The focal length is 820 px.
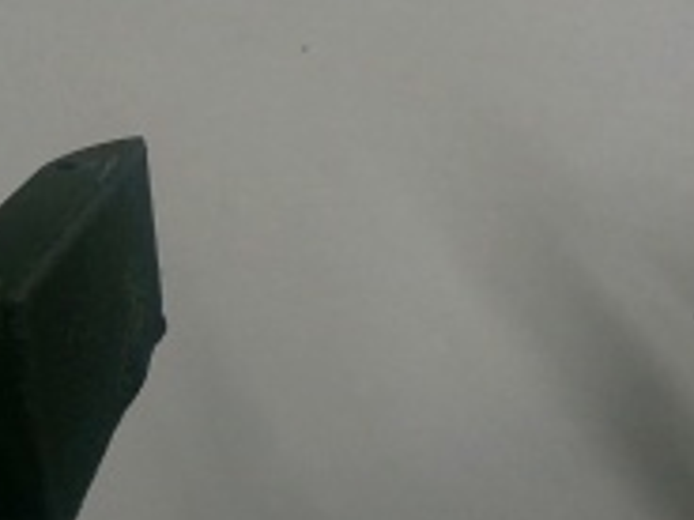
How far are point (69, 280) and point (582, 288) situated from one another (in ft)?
0.326

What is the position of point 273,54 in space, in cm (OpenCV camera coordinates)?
(-1.7, -4.9, 19.4)

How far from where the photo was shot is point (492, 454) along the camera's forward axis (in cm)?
14.6

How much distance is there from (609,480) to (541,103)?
2.94 inches

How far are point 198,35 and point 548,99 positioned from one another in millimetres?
91

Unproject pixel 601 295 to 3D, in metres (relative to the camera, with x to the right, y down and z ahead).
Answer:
(0.047, 0.006, 0.149)

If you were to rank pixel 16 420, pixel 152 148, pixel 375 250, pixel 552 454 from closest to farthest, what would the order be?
pixel 16 420 < pixel 552 454 < pixel 375 250 < pixel 152 148

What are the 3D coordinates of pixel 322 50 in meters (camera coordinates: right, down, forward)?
(-0.006, -0.049, 0.190)

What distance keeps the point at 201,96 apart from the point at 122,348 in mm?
116

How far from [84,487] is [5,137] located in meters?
0.156

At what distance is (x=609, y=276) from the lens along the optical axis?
0.149m

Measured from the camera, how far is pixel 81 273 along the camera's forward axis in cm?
8.3

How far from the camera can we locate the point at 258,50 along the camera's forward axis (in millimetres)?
196

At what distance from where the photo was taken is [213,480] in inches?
6.39

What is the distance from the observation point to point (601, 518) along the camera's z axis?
0.136 metres

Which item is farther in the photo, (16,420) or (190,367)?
(190,367)

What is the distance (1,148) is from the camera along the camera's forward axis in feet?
0.703

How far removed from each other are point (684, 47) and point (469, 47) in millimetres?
44

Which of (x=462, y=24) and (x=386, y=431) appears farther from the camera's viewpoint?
(x=462, y=24)

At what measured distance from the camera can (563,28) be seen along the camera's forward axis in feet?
0.559

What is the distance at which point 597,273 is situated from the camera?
0.493ft

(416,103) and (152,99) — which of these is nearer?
(416,103)

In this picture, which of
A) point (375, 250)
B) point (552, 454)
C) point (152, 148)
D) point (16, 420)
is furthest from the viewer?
point (152, 148)
